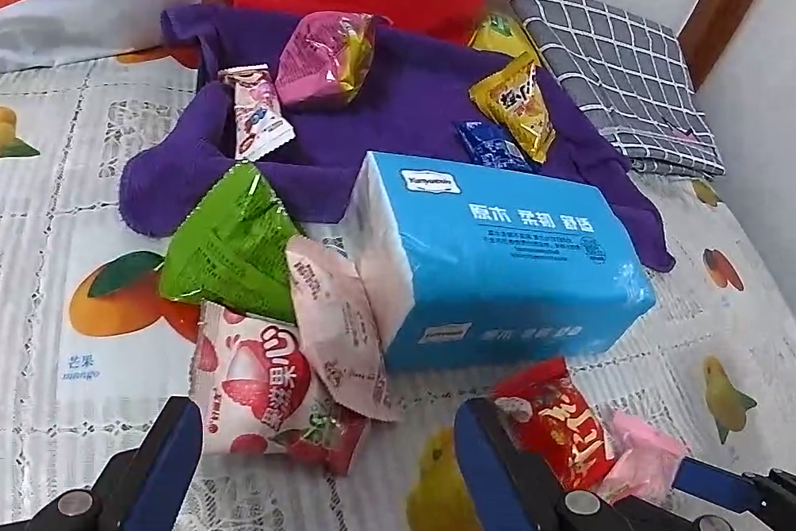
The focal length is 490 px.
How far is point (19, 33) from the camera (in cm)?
27.3
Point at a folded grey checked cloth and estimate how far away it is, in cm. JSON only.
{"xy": [614, 70], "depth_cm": 46.5}
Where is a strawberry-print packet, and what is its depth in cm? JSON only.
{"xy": [262, 387], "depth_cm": 18.3}
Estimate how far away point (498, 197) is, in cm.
22.2
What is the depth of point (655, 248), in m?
0.319
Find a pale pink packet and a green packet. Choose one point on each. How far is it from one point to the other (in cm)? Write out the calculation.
Pale pink packet: at (338, 317), depth: about 18.6 cm
Green packet: at (234, 237), depth: about 19.4 cm
Difference across the image: about 5.2 cm
Depth difference = 19.4 - 18.6 = 0.8 cm
Total distance = sqrt(difference across the image^2 + depth difference^2) = sqrt(5.2^2 + 0.8^2) = 5.3 cm
